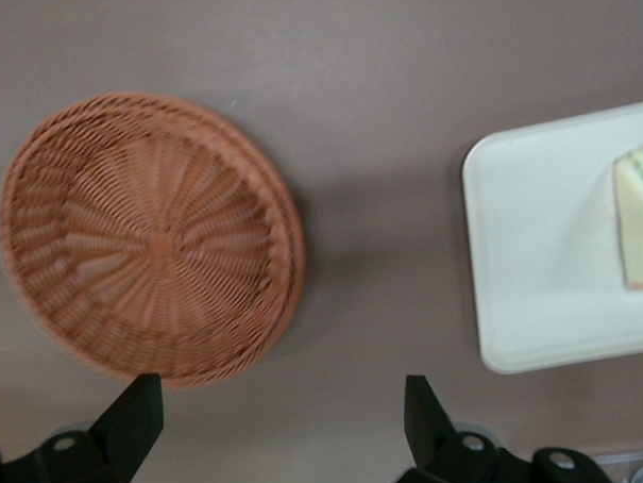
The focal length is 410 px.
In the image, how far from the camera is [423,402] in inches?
4.87

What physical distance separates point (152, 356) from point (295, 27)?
366 millimetres

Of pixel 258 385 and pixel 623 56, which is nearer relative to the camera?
pixel 623 56

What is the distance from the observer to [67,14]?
1.247 feet

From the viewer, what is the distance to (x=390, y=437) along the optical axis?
50.9 cm

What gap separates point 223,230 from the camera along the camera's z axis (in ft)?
1.385

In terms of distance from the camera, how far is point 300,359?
18.86 inches

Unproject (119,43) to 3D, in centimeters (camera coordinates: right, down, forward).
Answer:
(-19.0, -18.6, 38.6)

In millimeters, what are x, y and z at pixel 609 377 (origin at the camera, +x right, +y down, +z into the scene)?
(336, 158, 478)

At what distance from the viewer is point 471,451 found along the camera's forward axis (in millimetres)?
99

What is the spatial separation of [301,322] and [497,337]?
22.3cm

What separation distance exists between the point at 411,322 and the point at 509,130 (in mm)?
224

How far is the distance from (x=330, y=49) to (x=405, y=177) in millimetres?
141

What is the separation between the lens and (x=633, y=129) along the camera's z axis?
1.308ft

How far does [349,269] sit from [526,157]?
210mm

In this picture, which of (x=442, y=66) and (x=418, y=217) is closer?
(x=442, y=66)

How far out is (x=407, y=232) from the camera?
434mm

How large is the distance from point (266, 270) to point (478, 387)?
28.9 cm

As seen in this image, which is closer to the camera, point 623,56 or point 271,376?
point 623,56

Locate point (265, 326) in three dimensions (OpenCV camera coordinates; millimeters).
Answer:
(-57, 86, 417)

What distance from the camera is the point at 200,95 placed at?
0.398 meters
